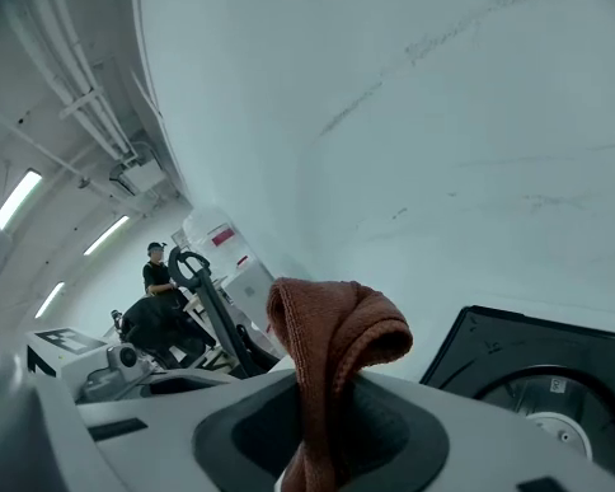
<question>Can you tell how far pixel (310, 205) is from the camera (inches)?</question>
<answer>about 14.6in</answer>
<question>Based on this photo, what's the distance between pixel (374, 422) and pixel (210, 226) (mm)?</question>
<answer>about 1316mm</answer>
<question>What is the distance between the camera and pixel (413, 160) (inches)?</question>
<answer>about 6.6in</answer>
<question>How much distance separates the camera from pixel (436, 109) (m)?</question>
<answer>about 0.125m</answer>
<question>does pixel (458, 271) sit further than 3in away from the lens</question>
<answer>yes</answer>
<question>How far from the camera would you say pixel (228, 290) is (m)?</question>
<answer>about 1.175m</answer>
